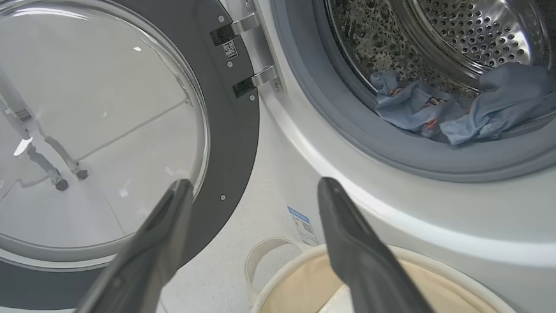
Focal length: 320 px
[request] I want to know how far pixel [524, 152] is from pixel [281, 80]. In cm, please. Answer in JSON.
[reply] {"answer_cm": 29.3}
[request] 10 cm — is pixel [524, 152] closer than that to the camera? Answer in JSON.
[reply] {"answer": false}
[request] What's the distance to pixel [292, 289] from the camera position (cm)? Answer in JSON.
[reply] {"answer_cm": 44.0}
[request] So how far away from us is pixel [509, 15] in this picture (cm)? Answer in JSON.
[reply] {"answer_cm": 52.2}
[request] What distance separates pixel [219, 193] from the camera (cm)? Answer in JSON.
[reply] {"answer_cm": 46.1}
[request] Does the camera see pixel [489, 119] from a shorter distance than pixel [409, 245]? Answer in JSON.
[reply] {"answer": true}
